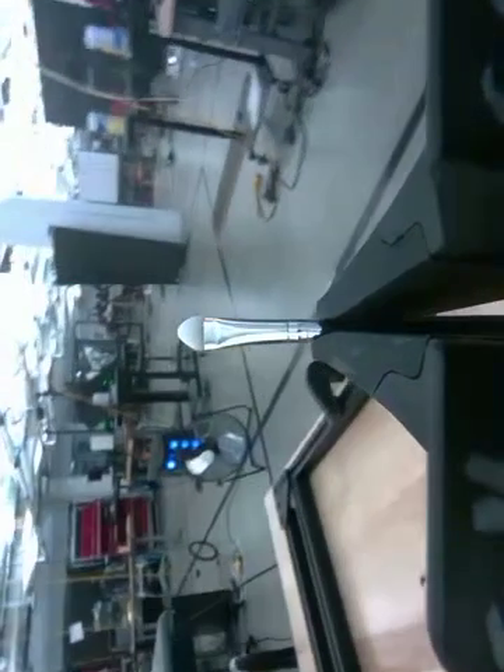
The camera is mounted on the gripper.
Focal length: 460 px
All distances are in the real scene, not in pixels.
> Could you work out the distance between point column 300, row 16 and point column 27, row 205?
Looks like 3.5 meters.
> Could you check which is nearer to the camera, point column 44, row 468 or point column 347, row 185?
Pretty sure it's point column 347, row 185.
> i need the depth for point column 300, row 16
It's roughly 2.6 meters from the lens.
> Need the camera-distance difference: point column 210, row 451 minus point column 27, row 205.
-1.7 meters, approximately.
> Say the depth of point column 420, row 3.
Roughly 1.8 meters.
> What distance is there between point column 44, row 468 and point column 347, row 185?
About 4.6 meters, straight-line.
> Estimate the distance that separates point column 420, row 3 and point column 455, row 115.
Around 2.2 meters, point to point.
